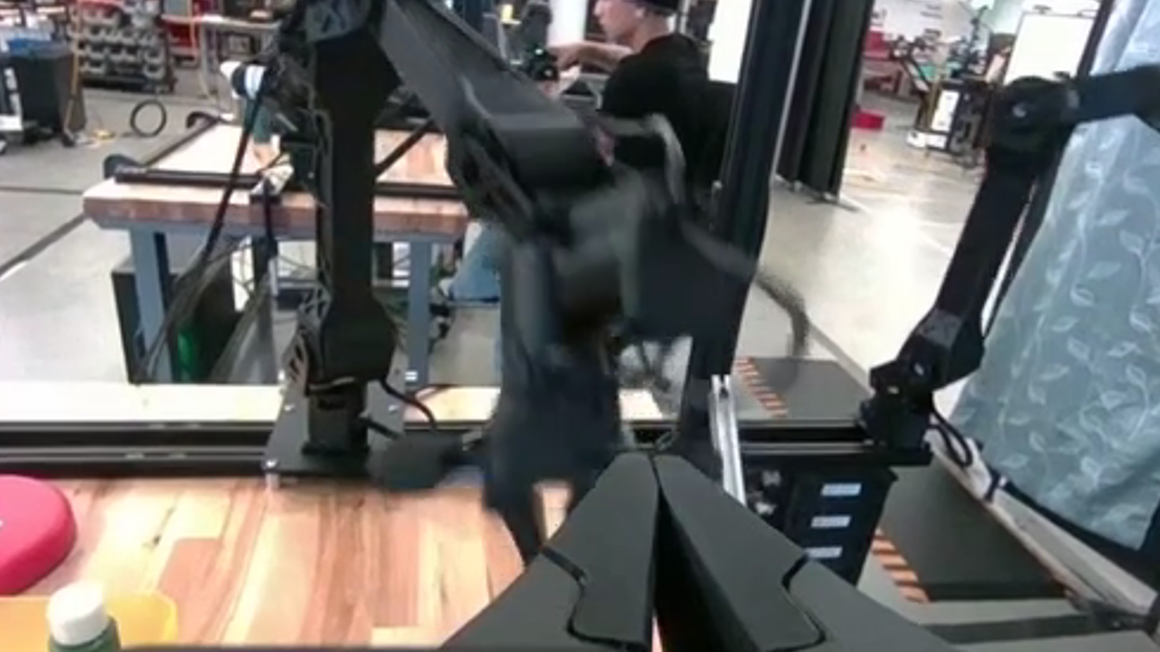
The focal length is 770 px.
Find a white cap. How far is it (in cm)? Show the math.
Pixel: (79, 603)
Edges: (78, 584), (78, 643)
Size in the image = 643 − 584 = 59 px
Real size ≈ 3.2 cm
Depth = focal length × real size ÷ size in the image = 770 × 3.2 ÷ 59 = 41.8 cm
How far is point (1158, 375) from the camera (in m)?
1.906
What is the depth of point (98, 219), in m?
1.538
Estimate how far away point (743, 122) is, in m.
0.657
